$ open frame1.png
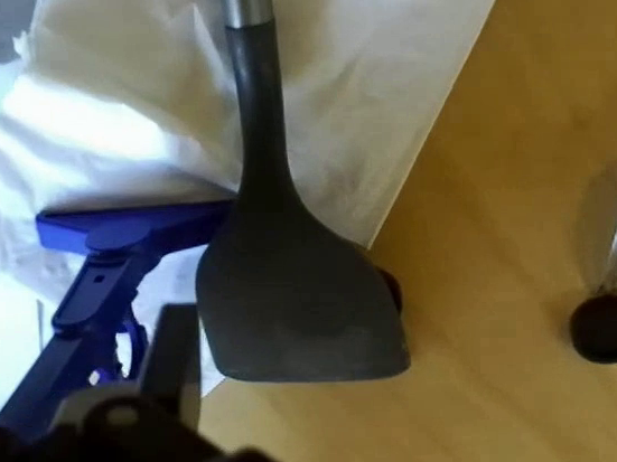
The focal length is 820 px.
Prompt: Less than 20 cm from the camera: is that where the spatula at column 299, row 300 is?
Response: no

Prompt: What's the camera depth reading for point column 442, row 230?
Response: 35.3 cm

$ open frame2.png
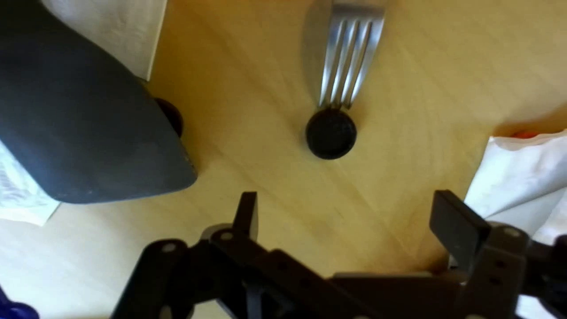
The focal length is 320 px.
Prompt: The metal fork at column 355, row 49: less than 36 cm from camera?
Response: yes

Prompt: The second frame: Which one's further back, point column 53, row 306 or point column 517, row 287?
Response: point column 53, row 306

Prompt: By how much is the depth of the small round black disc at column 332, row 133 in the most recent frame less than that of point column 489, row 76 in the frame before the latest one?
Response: 12.2 cm

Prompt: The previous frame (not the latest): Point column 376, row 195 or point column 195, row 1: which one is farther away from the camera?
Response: point column 376, row 195

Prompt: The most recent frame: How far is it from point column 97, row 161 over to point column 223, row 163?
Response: 7.2 cm

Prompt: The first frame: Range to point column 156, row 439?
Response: 11.1 cm

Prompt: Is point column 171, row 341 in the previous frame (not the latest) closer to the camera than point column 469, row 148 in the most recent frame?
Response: yes

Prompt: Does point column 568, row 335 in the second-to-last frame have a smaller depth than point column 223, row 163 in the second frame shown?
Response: no

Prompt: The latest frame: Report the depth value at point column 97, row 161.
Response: 18.8 cm

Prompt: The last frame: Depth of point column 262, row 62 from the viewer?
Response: 18.2 cm

